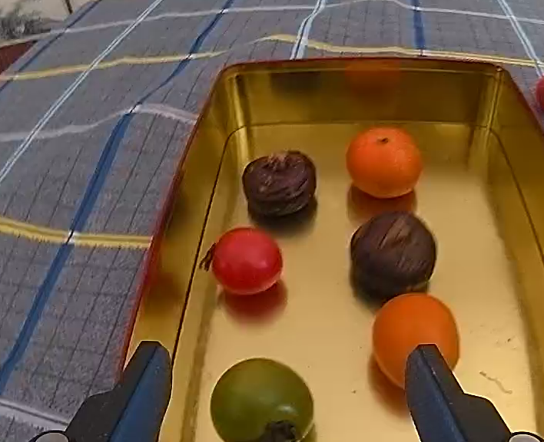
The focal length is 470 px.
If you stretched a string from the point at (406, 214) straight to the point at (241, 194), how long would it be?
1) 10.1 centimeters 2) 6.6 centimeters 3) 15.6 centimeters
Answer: 1
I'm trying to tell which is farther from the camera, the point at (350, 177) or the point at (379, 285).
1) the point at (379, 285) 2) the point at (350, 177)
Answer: 2
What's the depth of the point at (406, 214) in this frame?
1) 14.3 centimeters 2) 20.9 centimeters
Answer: 2
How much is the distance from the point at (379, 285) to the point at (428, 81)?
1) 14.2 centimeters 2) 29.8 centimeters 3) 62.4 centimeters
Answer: 1
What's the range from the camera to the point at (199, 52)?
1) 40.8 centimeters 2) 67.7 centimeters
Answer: 1
